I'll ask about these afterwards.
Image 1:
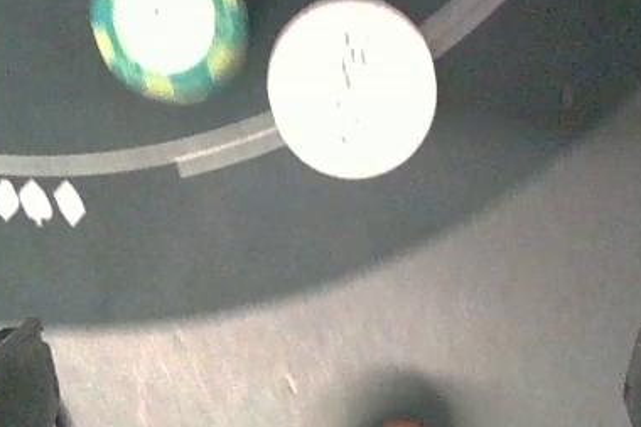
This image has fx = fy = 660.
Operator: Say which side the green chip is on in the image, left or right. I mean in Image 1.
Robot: Left.
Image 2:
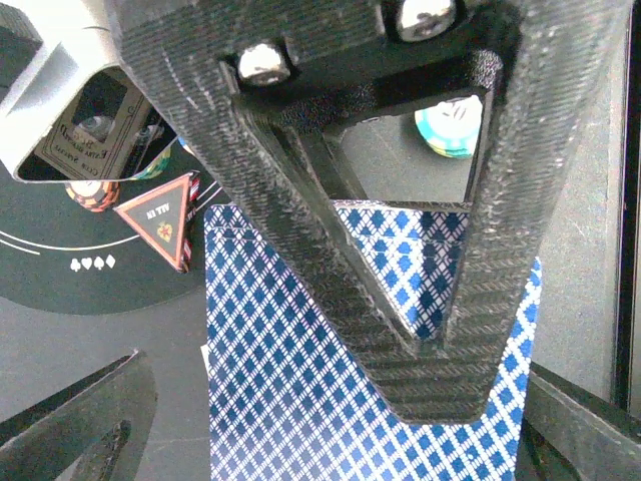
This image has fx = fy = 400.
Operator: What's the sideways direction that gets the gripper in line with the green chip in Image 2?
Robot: Right.
